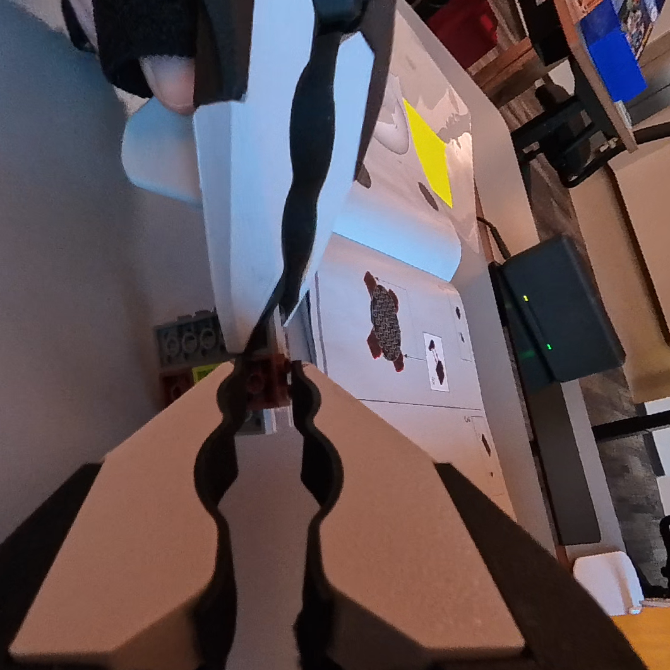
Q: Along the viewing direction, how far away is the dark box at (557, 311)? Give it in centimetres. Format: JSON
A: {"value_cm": 49}
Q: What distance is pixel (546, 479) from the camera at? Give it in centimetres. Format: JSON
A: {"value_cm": 42}
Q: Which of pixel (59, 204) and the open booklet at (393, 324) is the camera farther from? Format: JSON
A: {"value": "open booklet at (393, 324)"}
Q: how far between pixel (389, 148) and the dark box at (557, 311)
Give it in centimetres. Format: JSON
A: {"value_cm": 22}
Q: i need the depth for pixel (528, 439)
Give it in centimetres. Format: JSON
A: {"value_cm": 42}
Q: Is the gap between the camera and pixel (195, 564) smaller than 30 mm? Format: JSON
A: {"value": false}
